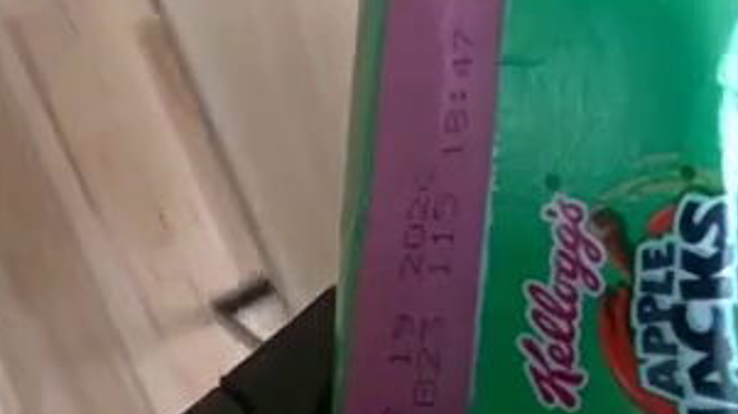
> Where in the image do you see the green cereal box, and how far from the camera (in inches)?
(555, 231), 3 inches
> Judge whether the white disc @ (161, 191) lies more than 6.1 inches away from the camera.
not in view
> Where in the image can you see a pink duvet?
pink duvet not visible
